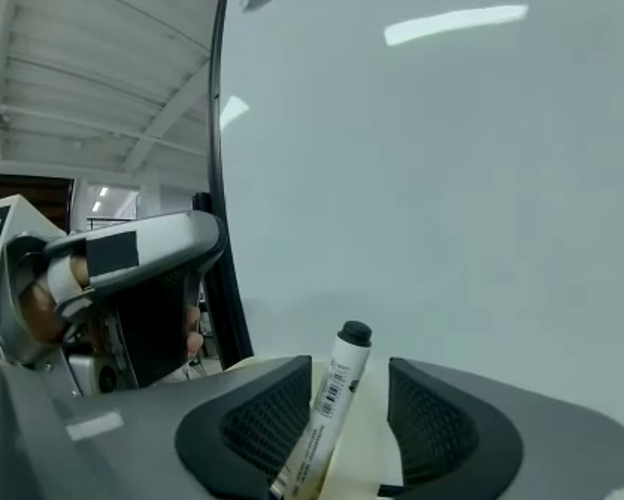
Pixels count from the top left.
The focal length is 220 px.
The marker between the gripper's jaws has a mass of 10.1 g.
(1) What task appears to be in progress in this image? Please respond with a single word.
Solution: Writing
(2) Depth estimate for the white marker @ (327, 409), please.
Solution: 8.9 cm.
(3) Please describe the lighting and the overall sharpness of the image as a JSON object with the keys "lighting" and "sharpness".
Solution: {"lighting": "bright indoor lighting with reflections on the glossy board", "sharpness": "slightly soft"}
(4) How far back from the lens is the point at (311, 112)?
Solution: 16.2 cm.
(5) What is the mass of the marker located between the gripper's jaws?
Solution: It is 10.1 g.
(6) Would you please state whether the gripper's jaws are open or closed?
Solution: The gripper's jaws are partly open.
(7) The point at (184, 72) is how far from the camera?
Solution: 140.3 cm.
